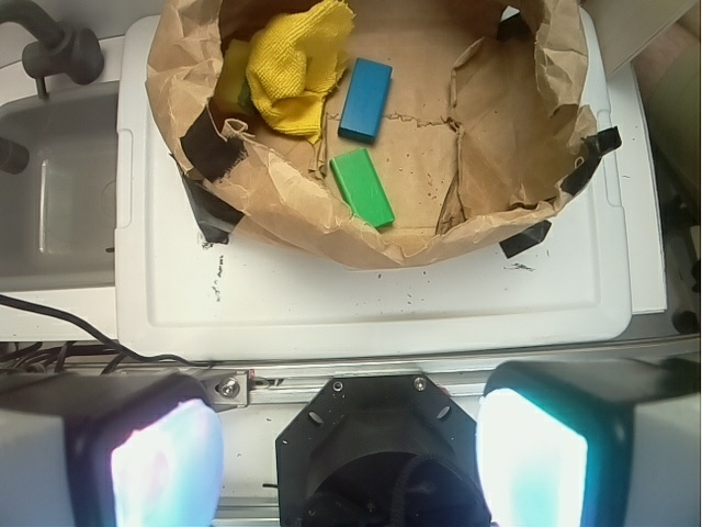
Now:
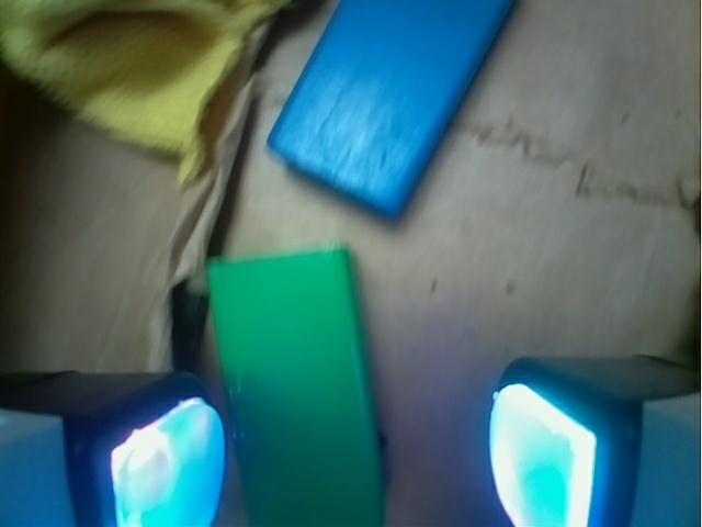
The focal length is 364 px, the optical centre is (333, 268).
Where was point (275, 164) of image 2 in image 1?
[334, 135]
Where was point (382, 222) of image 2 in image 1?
[369, 145]
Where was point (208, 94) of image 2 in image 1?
[316, 117]
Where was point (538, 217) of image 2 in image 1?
[409, 135]
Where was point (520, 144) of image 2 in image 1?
[399, 117]
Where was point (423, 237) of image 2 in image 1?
[381, 147]
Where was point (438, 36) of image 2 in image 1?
[374, 94]
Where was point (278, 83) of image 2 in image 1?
[330, 113]
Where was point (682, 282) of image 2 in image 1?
[451, 142]
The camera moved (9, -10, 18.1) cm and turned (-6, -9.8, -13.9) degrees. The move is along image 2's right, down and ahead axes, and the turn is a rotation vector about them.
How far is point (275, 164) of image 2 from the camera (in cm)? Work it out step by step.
Match in image 1: (334, 135)
Lens distortion: small
Without the rotation = (334, 135) rotated by (6, 9.8, 13.9) degrees = (437, 99)
Disparity in x = 437 − 275 = 162 px
Pixels from centre = 437 − 333 = 104 px
Depth = (focal length × move right − pixels from centre × move ahead) / disparity = (364 × 9 − 104 × 18.1) / 162 = (3276 − 1882.4) / 162 = 1393.6 / 162 = 8.6 cm
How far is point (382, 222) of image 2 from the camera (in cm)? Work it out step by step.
Match in image 1: (369, 145)
Lens distortion: small
Without the rotation = (369, 145) rotated by (6, 9.8, 13.9) degrees = (472, 116)
Disparity in y = 116 − 222 = -106 px
Pixels from centre = 116 − 268 = -152 px
Depth = (focal length × move down − pixels from centre × move ahead) / disparity = (364 × (-10) − (-152) × 18.1) / (-106) = (-3640 − (-2751.2)) / (-106) = -888.8 / (-106) = 8.4 cm
